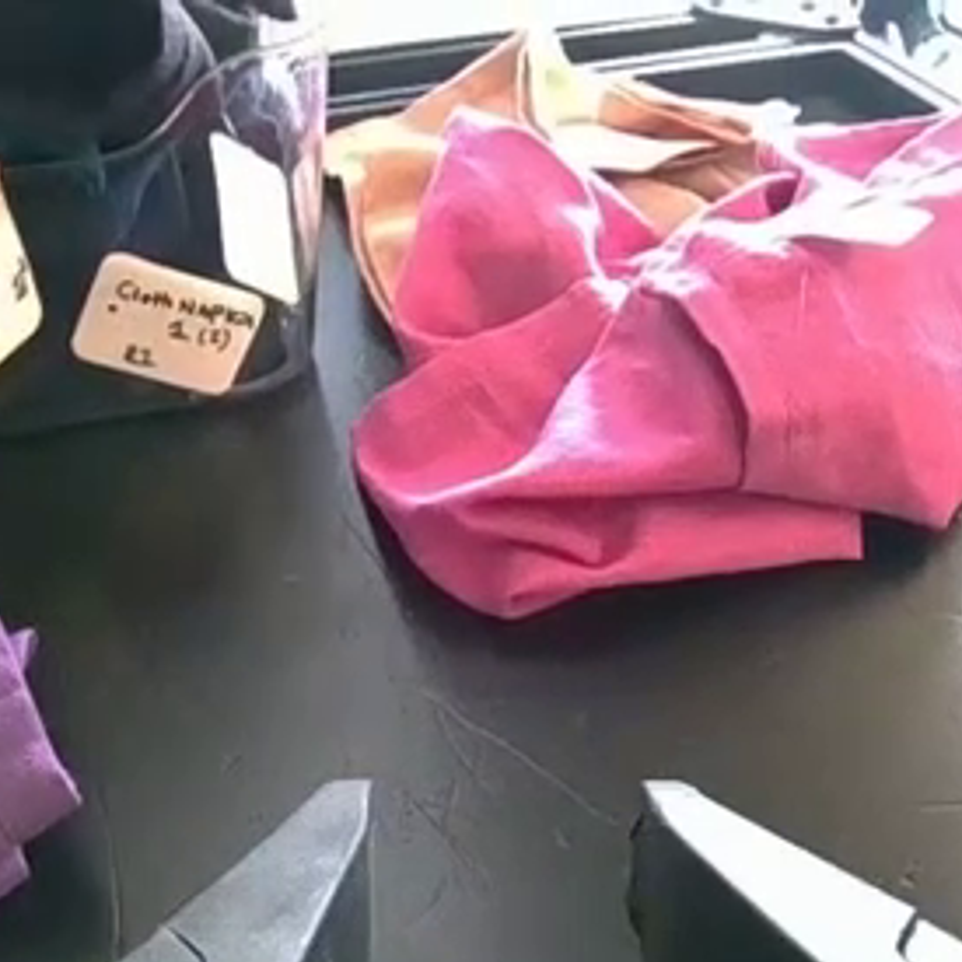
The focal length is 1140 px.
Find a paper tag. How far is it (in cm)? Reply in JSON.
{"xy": [169, 320], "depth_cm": 32.4}
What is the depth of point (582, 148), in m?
0.396
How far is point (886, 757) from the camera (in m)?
0.259
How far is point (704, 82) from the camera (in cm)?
51.3
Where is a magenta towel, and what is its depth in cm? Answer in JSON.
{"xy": [739, 334], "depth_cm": 27.0}
